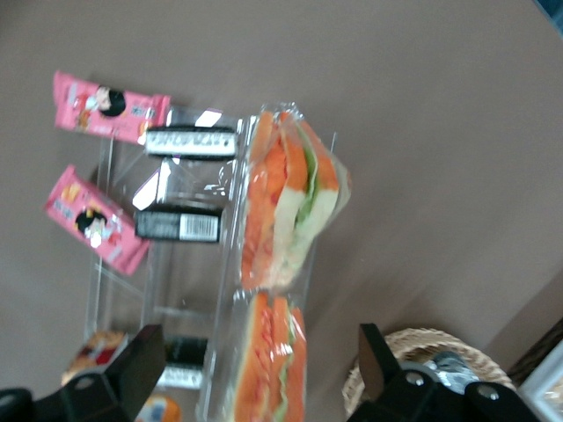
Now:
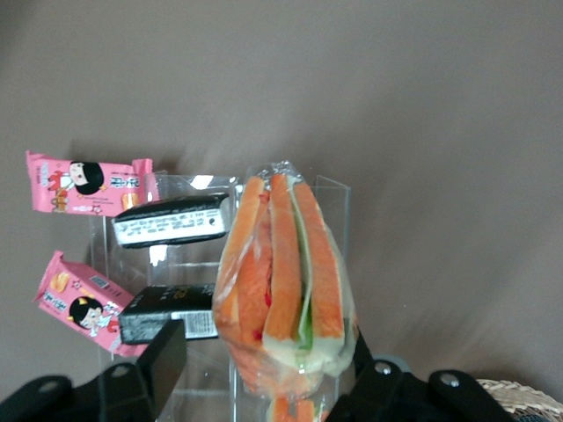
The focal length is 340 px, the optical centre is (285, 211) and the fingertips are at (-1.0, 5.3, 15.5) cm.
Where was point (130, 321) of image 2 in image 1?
[145, 219]
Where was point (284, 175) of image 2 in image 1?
[290, 113]
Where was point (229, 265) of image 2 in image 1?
[252, 159]
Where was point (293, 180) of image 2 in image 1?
[297, 118]
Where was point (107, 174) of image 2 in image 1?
[129, 102]
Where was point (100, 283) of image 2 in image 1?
[106, 200]
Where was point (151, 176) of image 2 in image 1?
[168, 109]
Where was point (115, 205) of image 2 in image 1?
[132, 131]
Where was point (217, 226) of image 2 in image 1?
[230, 148]
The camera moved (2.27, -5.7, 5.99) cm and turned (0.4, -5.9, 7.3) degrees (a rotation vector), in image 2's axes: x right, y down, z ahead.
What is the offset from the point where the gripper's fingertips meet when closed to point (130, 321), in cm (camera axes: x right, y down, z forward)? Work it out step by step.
In image 1: (145, 219)
Lens distortion: small
Corrected for the turn = (145, 219) rotated by (-0.4, 5.9, -7.3) degrees = (186, 236)
Shift in y = 236 - 321 = -85 px
Pixels from centre = 236 - 211 = 25 px
Depth = (focal length · move down - pixels from centre · move ahead) / shift = (340 · (-5.7) - 25 · 5.99) / (-85) = (-1938 - 149.75) / (-85) = -2087.75 / (-85) = 24.6 cm
Right of the camera = (x - centre x) · depth / focal length = (130 - 285) · 24.6 / 340 = -11.2 cm
Down from the camera = (y - centre y) · depth / focal length = (321 - 211) · 24.6 / 340 = 8.0 cm
Offset = (right, down, depth) - fingertips = (-11.2, 8.0, 24.6) - (-1.0, 5.3, 15.5) = (-10.2, 2.7, 9.1) cm
Between the fingers? no
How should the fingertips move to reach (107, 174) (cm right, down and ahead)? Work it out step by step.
In image 1: (129, 102)
Lens distortion: small
Corrected for the turn = (129, 102) rotated by (-0.4, 5.9, -7.3) degrees = (158, 127)
Shift in x = 158 - 107 = 51 px
Pixels from centre = 158 - 285 = -127 px
Depth = (focal length · move right - pixels from centre · move ahead) / shift = (340 · 2.27 - (-127) · 5.99) / 51 = (771.8 - (-760.73)) / 51 = 1532.53 / 51 = 30.0 cm
Right of the camera = (x - centre x) · depth / focal length = (107 - 285) · 30.0 / 340 = -15.7 cm
Down from the camera = (y - centre y) · depth / focal length = (174 - 211) · 30.0 / 340 = -3.3 cm
Offset = (right, down, depth) - fingertips = (-15.7, -3.3, 30.0) - (-1.0, 5.3, 15.5) = (-14.7, -8.6, 14.5) cm
Between the fingers? no
